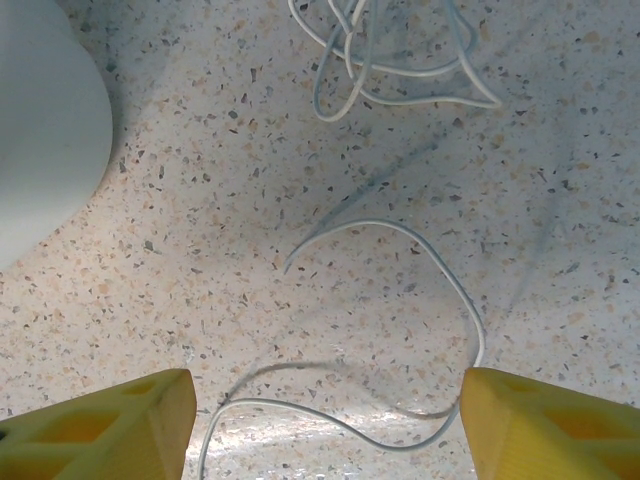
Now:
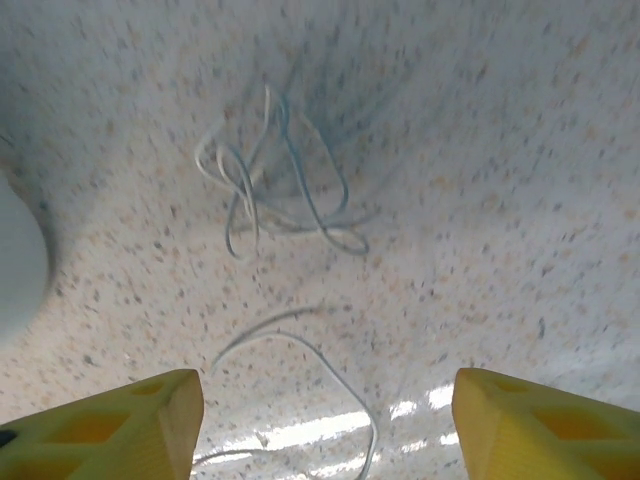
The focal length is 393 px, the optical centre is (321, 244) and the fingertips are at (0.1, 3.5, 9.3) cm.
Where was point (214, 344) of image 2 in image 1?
[290, 235]
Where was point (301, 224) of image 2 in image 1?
[406, 91]
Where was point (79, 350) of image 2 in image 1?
[140, 234]
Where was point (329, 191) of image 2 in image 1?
[443, 49]
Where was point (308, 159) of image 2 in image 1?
[419, 10]
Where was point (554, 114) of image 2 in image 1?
out of view
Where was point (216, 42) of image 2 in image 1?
out of view
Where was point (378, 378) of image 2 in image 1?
[487, 287]
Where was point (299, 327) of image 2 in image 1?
[393, 219]
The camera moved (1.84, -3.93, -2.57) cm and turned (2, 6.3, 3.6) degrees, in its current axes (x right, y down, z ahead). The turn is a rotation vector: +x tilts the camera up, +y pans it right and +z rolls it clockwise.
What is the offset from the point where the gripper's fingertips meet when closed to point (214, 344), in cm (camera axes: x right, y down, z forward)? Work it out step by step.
Match in image 1: (290, 235)
Lens distortion: small
Without the rotation = (290, 235) rotated by (-2, -6.3, -3.6) degrees = (246, 252)
Disparity in y = 252 − 344 = -92 px
Pixels from centre = 252 − 244 = 8 px
Depth = (focal length × move down − pixels from centre × move ahead) / disparity = (393 × (-3.93) − 8 × (-2.57)) / (-92) = (-1544.49 − (-20.56)) / (-92) = -1523.93 / (-92) = 16.6 cm
Right of the camera = (x − centre x) × depth / focal length = (214 − 321) × 16.6 / 393 = -4.5 cm
Down from the camera = (y − centre y) × depth / focal length = (344 − 244) × 16.6 / 393 = 4.2 cm
From the fingertips = (right, down, depth) − fingertips = (-4.5, 4.2, 16.6) − (0.1, 3.5, 9.3) = (-4.6, 0.7, 7.3) cm
Would the fingertips close on that exact spot? no
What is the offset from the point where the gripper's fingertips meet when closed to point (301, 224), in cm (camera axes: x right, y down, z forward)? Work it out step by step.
Match in image 1: (406, 91)
Lens distortion: small
Without the rotation = (406, 91) rotated by (-2, -6.3, -3.6) degrees = (352, 105)
Disparity in y = 105 − 224 = -119 px
Pixels from centre = 105 − 244 = -139 px
Depth = (focal length × move down − pixels from centre × move ahead) / disparity = (393 × (-3.93) − (-139) × (-2.57)) / (-119) = (-1544.49 − 357.23) / (-119) = -1901.72 / (-119) = 16.0 cm
Right of the camera = (x − centre x) × depth / focal length = (301 − 321) × 16.0 / 393 = -0.8 cm
Down from the camera = (y − centre y) × depth / focal length = (224 − 244) × 16.0 / 393 = -0.8 cm
From the fingertips = (right, down, depth) − fingertips = (-0.8, -0.8, 16.0) − (0.1, 3.5, 9.3) = (-0.9, -4.3, 6.7) cm
Would the fingertips close on that exact spot? no
